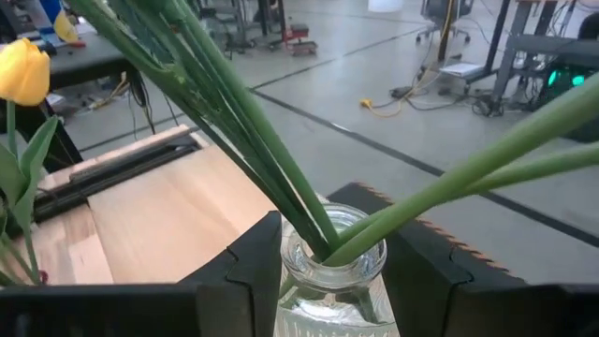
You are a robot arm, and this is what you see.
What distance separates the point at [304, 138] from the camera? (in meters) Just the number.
2.413

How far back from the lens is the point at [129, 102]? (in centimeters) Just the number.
331.5

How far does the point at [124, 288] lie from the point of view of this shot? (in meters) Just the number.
0.036

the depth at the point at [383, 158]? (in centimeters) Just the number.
209.7

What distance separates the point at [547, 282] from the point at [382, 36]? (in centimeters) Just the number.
382.8

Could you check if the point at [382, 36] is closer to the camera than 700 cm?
yes

